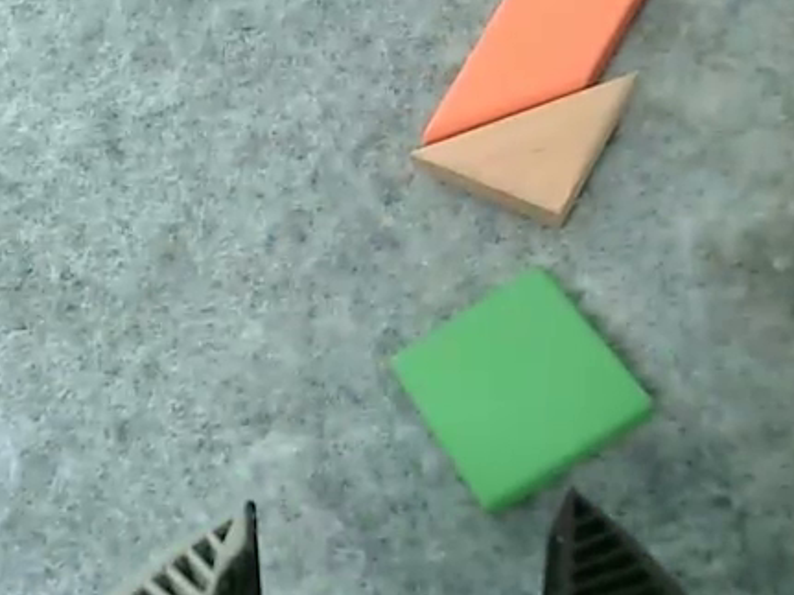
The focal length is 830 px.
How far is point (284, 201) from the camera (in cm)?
17.4
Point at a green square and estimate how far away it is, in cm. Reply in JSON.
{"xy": [524, 387], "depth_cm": 14.9}
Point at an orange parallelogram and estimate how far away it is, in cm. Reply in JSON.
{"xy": [546, 37], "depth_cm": 16.3}
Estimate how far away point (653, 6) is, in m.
0.166
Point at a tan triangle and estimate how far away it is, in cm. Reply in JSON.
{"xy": [533, 144], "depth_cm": 16.1}
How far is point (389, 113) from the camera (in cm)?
17.3
